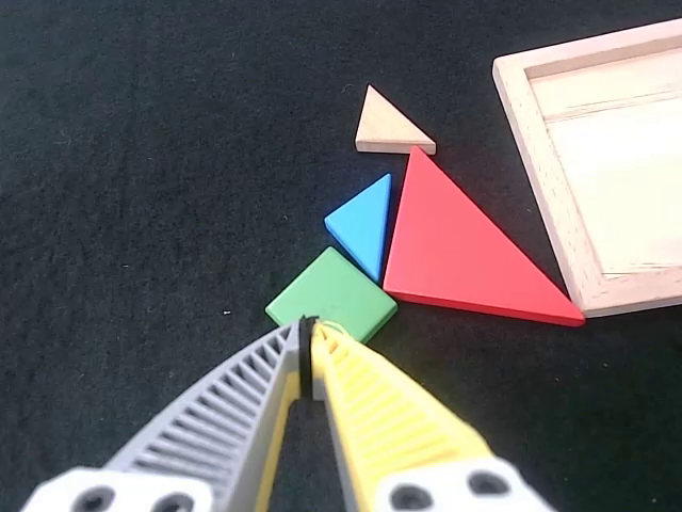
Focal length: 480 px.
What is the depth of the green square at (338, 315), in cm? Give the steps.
Actual span ≈ 3.5 cm
Edge pixels: (298, 275), (366, 343)
Span in the image = √((366 - 298)² + (343 - 275)²) = 96 px
Distance = focal length × actual span / span in the image = 480 × 3.5 / 96 = 17.5 cm
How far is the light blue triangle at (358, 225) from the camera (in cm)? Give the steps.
Actual span ≈ 2.5 cm
Edge pixels: (324, 223), (387, 228)
Span in the image = √((387 - 324)² + (228 - 223)²) = 63 px
Distance = focal length × actual span / span in the image = 480 × 2.5 / 63 = 19.0 cm
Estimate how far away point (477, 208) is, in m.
0.175
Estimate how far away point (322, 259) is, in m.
0.176
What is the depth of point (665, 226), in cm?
16.1
